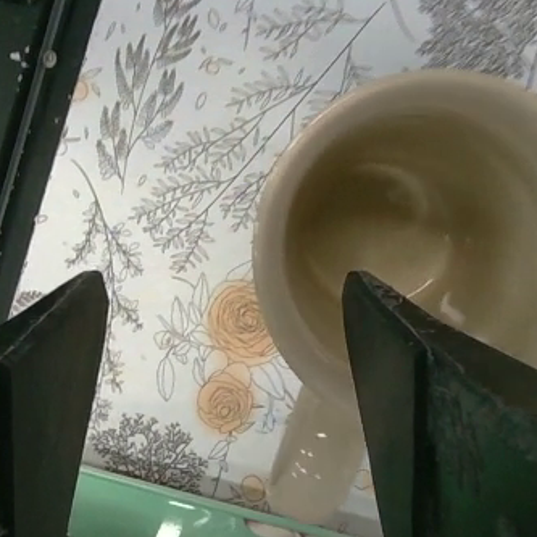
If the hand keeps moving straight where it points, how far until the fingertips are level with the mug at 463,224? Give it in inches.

Around 2.7 in to go.

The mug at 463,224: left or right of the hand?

Hmm, right.

